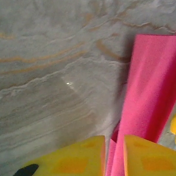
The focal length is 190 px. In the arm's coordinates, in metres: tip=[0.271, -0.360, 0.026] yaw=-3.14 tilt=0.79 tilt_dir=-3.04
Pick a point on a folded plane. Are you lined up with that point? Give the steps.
Folded plane: pixel (157, 80)
Going straight down, the gripper lands at: (101, 136)
Offset right in the image ≈ 0.046 m
Offset up in the image ≈ 0.019 m
Image right, in the arm's axes = (cos(yaw), sin(yaw)) = (cos(-3.14), sin(-3.14)) = (-1.000, -0.002)
Image up, in the arm's axes = (-sin(yaw), cos(yaw)) = (0.002, -1.000)
Move = offset right * image right + offset up * image up = 0.046 * (-1.000, -0.002) + 0.019 * (0.002, -1.000) = (-0.046, -0.019) m
New position = tip + move = (0.271, -0.360) + (-0.046, -0.019) = (0.225, -0.379) m
Distance to move = sqrt((-0.046)^2 + (-0.019)^2) = 0.050 m
Lined up (within 0.02 m)? 0.050 >= 0.02, so no
